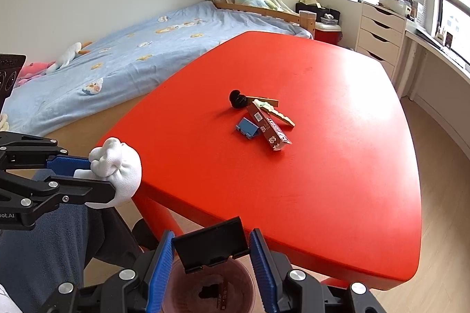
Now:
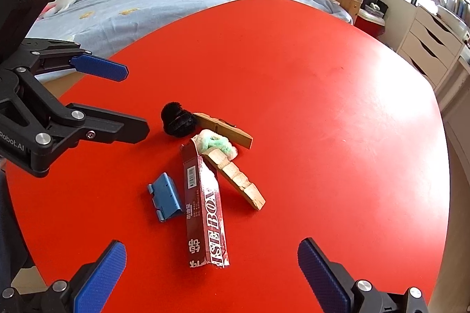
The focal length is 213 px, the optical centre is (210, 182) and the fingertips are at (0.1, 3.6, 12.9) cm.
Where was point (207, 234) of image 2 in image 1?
[277, 131]
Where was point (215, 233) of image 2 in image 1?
[280, 132]
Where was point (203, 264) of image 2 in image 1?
[281, 144]
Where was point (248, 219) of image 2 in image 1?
[291, 130]
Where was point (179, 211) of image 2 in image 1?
[258, 130]
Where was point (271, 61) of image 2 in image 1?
[269, 71]
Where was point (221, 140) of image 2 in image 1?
[264, 103]
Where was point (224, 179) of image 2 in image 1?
[273, 116]
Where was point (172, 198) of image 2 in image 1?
[253, 125]
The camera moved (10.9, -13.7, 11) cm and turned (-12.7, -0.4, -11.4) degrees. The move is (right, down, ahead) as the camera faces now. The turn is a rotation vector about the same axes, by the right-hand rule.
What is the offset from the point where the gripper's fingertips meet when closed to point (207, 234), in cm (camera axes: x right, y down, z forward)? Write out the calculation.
Match in image 1: (277, 131)
Lens distortion: small
Without the rotation = (277, 131) rotated by (12.7, 0.4, 11.4) degrees = (298, 94)
Parallax in y = 94 - 234 = -140 px
Pixels from centre = 94 - 182 = -88 px
Depth = (focal length * move down - pixels from centre * move ahead) / parallax = (213 * (-13.7) - (-88) * 11) / (-140) = (-2918.1 - (-968)) / (-140) = -1950.1 / (-140) = 13.9 cm
Right of the camera = (x - centre x) * depth / focal length = (207 - 210) * 13.9 / 213 = -0.2 cm
Down from the camera = (y - centre y) * depth / focal length = (234 - 182) * 13.9 / 213 = 3.4 cm
From the fingertips = (right, down, depth) - fingertips = (-0.2, 3.4, 13.9) - (0.1, 3.6, 12.9) = (-0.3, -0.2, 1.0) cm
If I closed now, would that point be between the fingertips? maybe
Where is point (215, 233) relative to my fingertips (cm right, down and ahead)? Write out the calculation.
Match in image 1: (280, 132)
Lens distortion: small
Without the rotation = (280, 132) rotated by (12.7, 0.4, 11.4) degrees = (301, 95)
Parallax in y = 95 - 233 = -138 px
Pixels from centre = 95 - 182 = -87 px
Depth = (focal length * move down - pixels from centre * move ahead) / parallax = (213 * (-13.7) - (-87) * 11) / (-138) = (-2918.1 - (-957)) / (-138) = -1961.1 / (-138) = 14.2 cm
Right of the camera = (x - centre x) * depth / focal length = (215 - 210) * 14.2 / 213 = 0.3 cm
Down from the camera = (y - centre y) * depth / focal length = (233 - 182) * 14.2 / 213 = 3.4 cm
From the fingertips = (right, down, depth) - fingertips = (0.3, 3.4, 14.2) - (0.1, 3.6, 12.9) = (0.2, -0.2, 1.3) cm
If I closed now, would that point be between the fingertips? maybe
